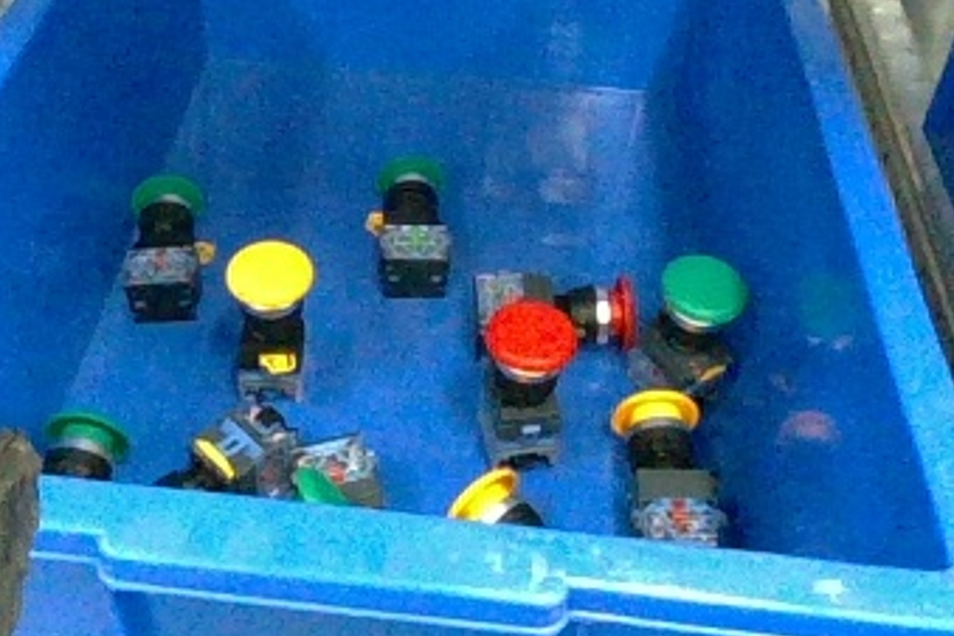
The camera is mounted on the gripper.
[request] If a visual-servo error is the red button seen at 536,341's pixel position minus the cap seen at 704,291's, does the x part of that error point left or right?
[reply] left
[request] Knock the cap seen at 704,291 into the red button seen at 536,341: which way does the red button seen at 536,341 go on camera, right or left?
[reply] left
